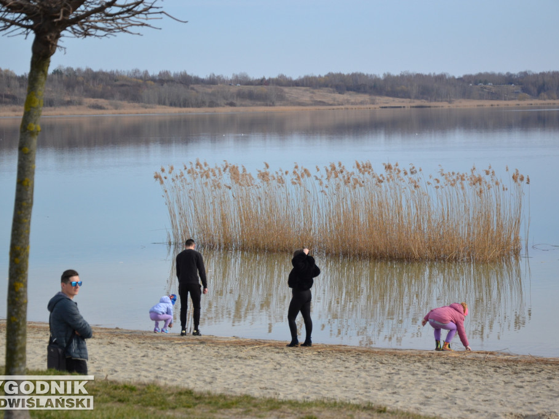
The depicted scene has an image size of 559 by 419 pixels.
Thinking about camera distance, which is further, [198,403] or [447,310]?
[447,310]

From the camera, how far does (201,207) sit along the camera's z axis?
3666 cm

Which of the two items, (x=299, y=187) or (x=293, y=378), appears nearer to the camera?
(x=293, y=378)

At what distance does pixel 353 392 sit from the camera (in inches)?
563

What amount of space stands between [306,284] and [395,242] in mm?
14255

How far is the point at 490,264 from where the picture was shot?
31.5 metres

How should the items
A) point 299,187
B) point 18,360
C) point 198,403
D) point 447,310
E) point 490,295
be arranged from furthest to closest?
point 299,187
point 490,295
point 447,310
point 198,403
point 18,360

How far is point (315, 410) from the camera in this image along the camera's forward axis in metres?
12.2

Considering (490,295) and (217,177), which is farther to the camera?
(217,177)

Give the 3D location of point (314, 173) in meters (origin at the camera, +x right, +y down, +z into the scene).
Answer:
(1.50, -1.54, 57.31)

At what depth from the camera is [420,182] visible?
48.1 m

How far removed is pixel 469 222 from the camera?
105 feet

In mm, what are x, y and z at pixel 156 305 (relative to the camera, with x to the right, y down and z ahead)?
(-1967, 1539, 21439)

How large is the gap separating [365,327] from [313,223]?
12.1 metres

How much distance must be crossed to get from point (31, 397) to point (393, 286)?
709 inches

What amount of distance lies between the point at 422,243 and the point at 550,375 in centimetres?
1612

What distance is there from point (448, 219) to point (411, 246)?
1108 mm

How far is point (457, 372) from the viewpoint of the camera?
16249mm

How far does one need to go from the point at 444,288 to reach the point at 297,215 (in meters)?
7.85

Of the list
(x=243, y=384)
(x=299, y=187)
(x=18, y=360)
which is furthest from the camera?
(x=299, y=187)

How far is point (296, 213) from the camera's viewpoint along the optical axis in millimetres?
35250

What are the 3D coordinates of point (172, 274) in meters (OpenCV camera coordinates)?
(-2.49, 1.51, 31.20)

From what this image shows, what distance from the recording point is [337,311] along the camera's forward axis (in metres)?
25.2
